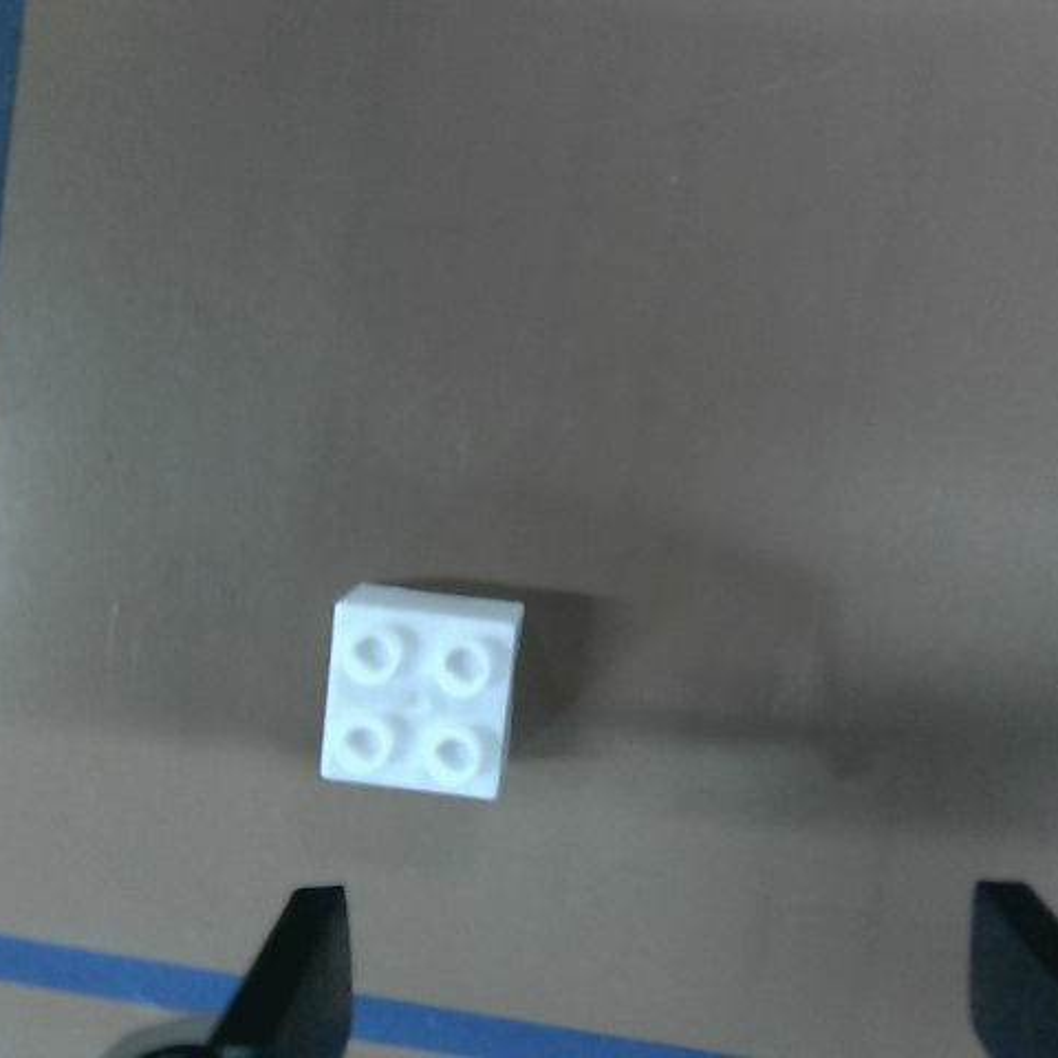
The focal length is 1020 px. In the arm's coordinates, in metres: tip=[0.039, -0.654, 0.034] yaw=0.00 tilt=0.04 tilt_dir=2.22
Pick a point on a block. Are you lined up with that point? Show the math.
Block: pixel (419, 660)
Where the gripper would land: (655, 808)
Offset right in the image ≈ -0.042 m
Offset up in the image ≈ 0.034 m
Image right, in the arm's axes = (cos(yaw), sin(yaw)) = (cos(0.00), sin(0.00)) = (1.000, 0.000)
Image up, in the arm's axes = (-sin(yaw), cos(yaw)) = (0.000, 1.000)
Move = offset right × image right + offset up × image up = -0.042 × (1.000, 0.000) + 0.034 × (0.000, 1.000) = (-0.042, 0.034) m
Target = tip + move = (0.039, -0.654) + (-0.042, 0.034) = (-0.003, -0.620) m
Length of the move = √((-0.042)² + 0.034²) = 0.054 m
Lined up (within 0.02 m)? 0.054 ≥ 0.02, so no
